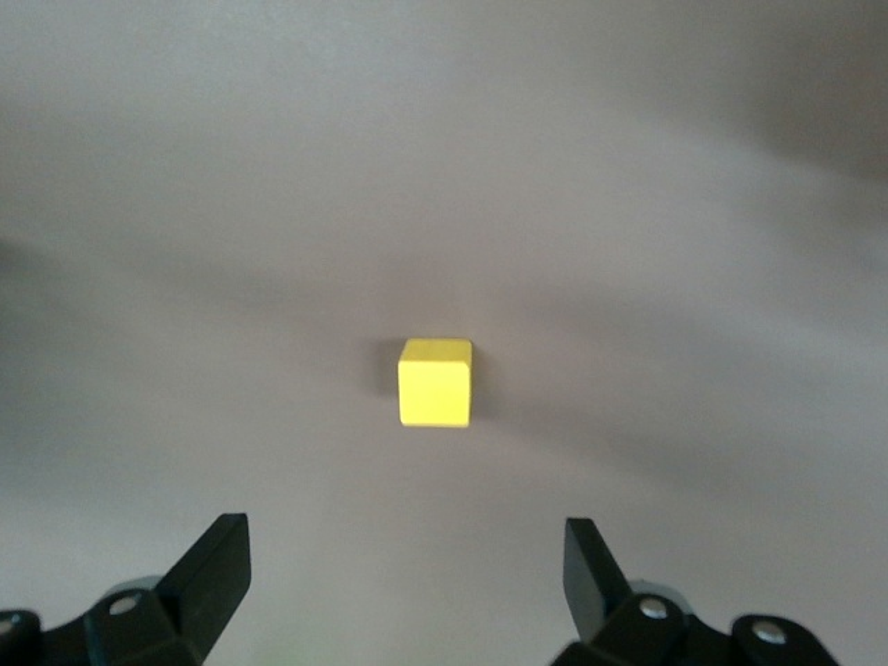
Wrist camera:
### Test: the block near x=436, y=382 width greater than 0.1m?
no

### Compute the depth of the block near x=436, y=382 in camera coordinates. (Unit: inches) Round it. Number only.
15

